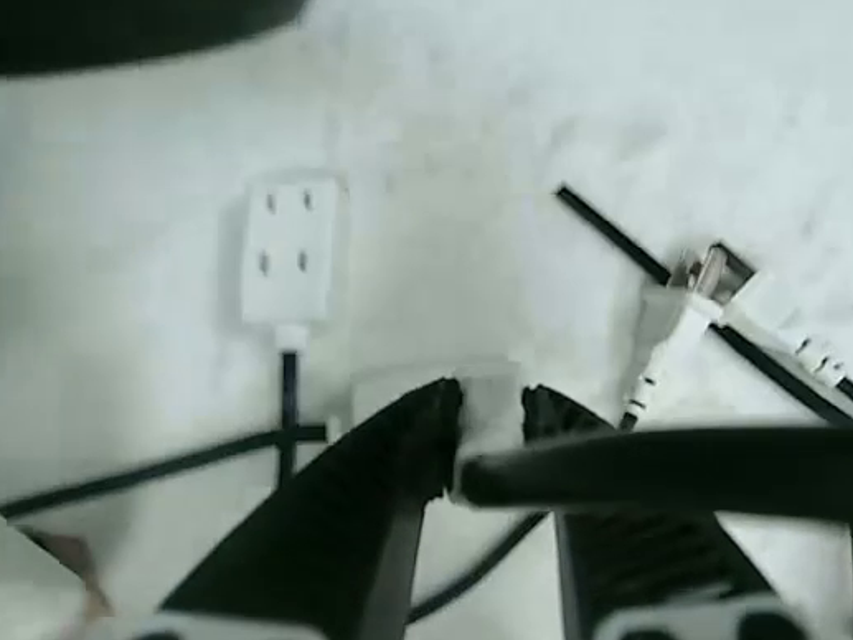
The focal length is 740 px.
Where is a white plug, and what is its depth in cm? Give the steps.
Pixel: (289, 241)
Edge pixels: (242, 256), (333, 267)
Size in the image = √((333 - 242)² + (267 - 256)²) = 92 px
Physical size ≈ 2.9 cm
Depth = focal length × physical size / size in the image = 740 × 2.9 / 92 = 23.3 cm
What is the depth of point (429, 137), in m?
0.26
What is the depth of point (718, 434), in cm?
6.6
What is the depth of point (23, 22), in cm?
15.4
